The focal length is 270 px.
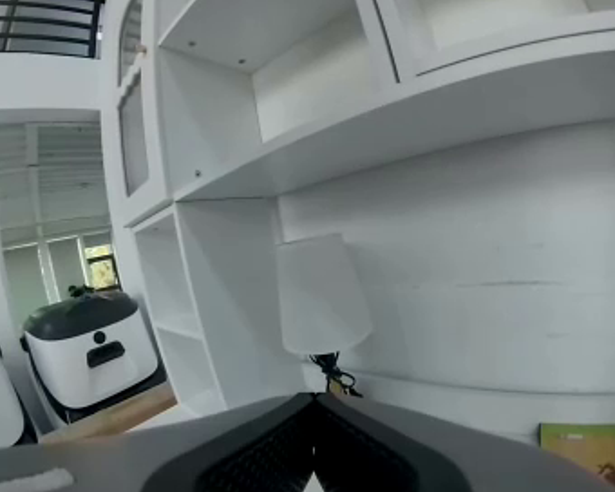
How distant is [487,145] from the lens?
0.359 meters

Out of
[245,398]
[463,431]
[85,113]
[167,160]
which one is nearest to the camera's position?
[463,431]

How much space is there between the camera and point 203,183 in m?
0.386

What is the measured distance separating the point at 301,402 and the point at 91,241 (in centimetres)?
544.6

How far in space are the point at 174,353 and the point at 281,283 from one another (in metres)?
0.445

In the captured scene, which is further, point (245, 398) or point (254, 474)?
point (245, 398)

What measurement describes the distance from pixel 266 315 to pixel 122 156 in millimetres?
515

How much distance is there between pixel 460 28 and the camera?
1.093 feet

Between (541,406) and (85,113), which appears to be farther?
(85,113)

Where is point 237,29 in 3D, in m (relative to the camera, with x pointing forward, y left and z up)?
(0.451, 0.137, 0.416)

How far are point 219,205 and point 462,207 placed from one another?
1.427 ft

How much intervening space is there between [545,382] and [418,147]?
437 mm

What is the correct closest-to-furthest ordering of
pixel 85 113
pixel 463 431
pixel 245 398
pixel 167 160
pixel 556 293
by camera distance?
1. pixel 463 431
2. pixel 556 293
3. pixel 167 160
4. pixel 245 398
5. pixel 85 113

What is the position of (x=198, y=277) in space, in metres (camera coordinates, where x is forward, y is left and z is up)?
(0.474, 0.197, -0.055)

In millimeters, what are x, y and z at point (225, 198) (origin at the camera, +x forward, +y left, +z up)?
(533, 163, 96)

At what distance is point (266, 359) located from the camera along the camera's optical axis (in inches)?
22.18

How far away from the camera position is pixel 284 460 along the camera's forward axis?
0.262ft

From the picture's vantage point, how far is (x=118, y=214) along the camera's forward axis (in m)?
1.485

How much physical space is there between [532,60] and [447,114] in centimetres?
11.0

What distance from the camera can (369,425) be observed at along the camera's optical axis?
0.248 ft

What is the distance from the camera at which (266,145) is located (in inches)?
11.62

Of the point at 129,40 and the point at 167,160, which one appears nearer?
the point at 167,160

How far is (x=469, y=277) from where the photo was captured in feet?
1.323
